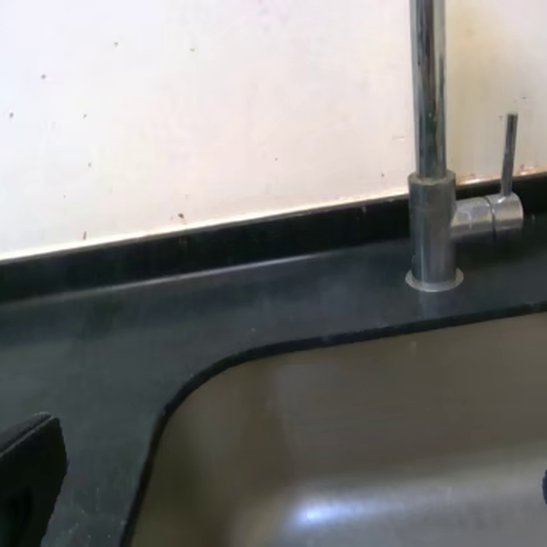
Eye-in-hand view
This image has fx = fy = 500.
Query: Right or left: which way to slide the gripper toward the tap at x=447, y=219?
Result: right
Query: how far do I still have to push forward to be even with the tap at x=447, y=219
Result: 286 millimeters
